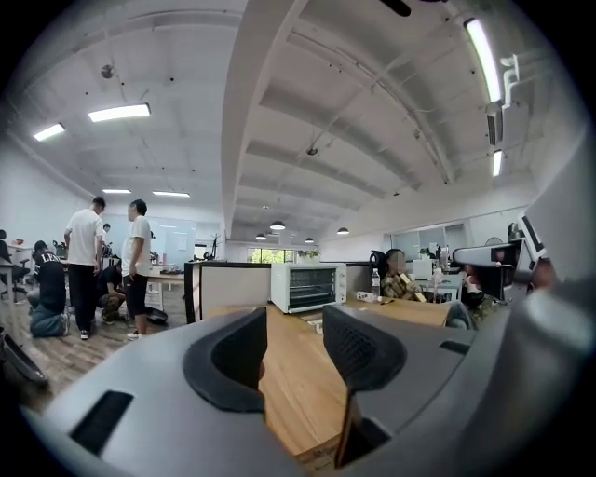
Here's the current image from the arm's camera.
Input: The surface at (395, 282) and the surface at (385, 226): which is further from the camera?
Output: surface at (385, 226)
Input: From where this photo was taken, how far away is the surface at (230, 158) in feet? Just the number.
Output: 4.5
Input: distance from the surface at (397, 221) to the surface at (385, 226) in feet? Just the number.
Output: 1.9
